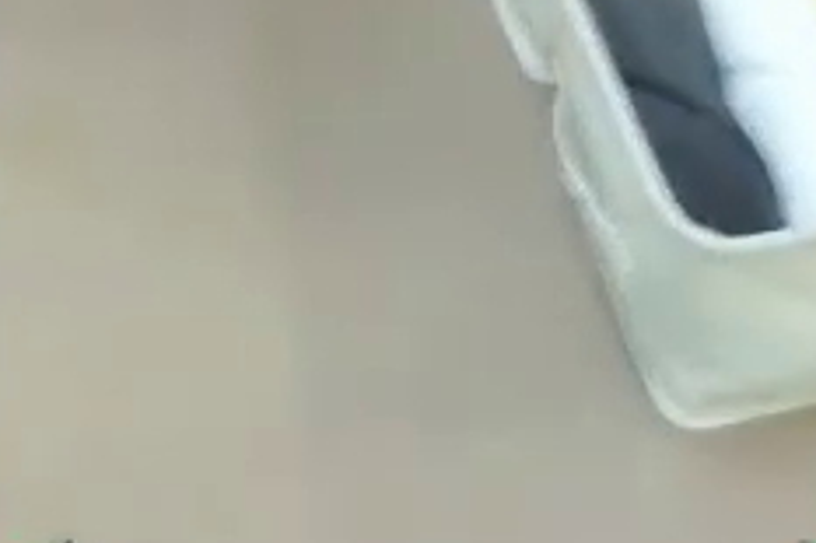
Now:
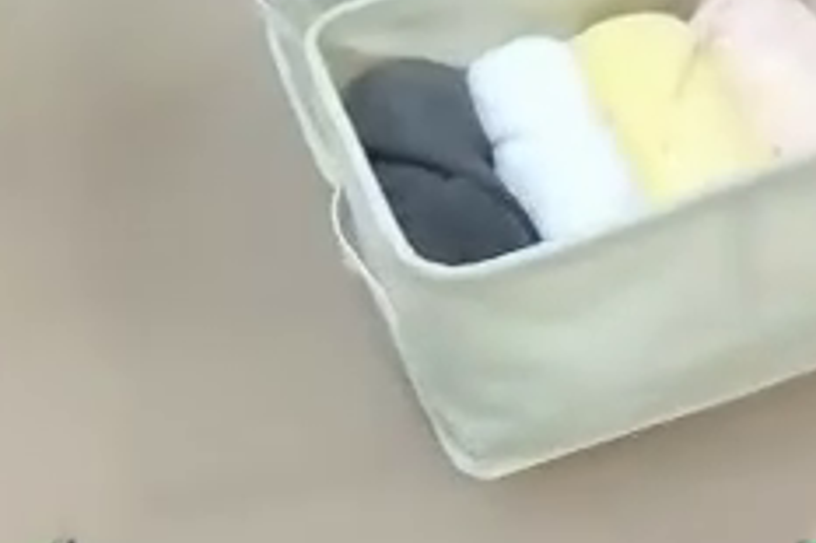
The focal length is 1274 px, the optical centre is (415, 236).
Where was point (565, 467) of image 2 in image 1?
[769, 424]
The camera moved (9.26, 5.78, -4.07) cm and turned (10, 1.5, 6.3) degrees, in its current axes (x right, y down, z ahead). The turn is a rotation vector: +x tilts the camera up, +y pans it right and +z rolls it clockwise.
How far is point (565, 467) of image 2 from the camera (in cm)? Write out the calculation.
Same point in image 1: (769, 424)
Lens distortion: too large to triangulate
Estimated depth ≈ 59.2 cm
